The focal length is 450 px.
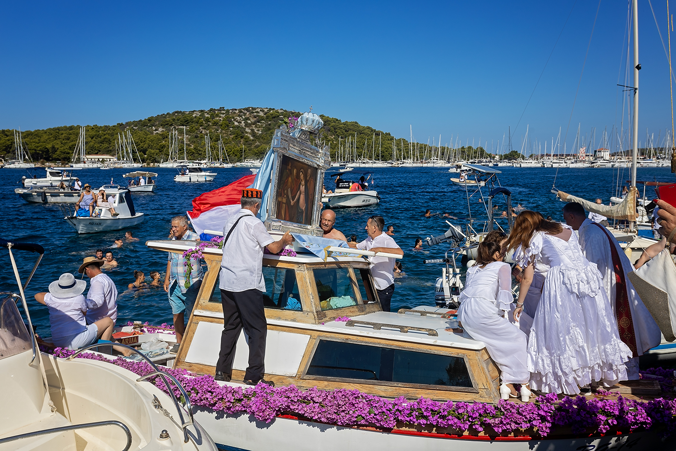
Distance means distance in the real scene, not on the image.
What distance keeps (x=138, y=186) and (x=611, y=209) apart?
5329 cm

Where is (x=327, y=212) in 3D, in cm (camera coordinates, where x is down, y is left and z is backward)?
(-21, 18, -755)

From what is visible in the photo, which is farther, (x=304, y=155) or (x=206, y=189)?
(x=206, y=189)

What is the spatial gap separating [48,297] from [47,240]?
20.3 meters

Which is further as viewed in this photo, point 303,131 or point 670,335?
point 303,131

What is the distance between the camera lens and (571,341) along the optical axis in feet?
15.6

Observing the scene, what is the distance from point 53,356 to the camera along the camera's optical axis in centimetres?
459

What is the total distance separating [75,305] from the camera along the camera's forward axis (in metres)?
6.11

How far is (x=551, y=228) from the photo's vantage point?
5.04 metres

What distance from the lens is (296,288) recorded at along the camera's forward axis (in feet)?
17.9

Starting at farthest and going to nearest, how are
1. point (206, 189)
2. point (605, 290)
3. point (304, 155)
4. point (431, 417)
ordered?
1. point (206, 189)
2. point (304, 155)
3. point (605, 290)
4. point (431, 417)

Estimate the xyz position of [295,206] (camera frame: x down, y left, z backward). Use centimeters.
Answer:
(-29, 64, -690)

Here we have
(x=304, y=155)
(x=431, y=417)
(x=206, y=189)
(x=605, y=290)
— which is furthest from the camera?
(x=206, y=189)

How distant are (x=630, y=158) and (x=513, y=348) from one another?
16183 mm

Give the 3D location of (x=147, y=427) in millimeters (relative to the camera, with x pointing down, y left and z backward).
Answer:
(1646, 1554, -3682)

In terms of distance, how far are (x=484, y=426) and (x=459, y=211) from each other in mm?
34820

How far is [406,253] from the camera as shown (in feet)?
65.4

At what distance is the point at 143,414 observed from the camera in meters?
3.76

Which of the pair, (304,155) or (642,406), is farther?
(304,155)

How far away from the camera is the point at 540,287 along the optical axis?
17.7ft

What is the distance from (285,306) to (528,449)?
2.95 metres

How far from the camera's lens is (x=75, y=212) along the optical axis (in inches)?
1004

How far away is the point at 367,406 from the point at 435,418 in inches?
26.1
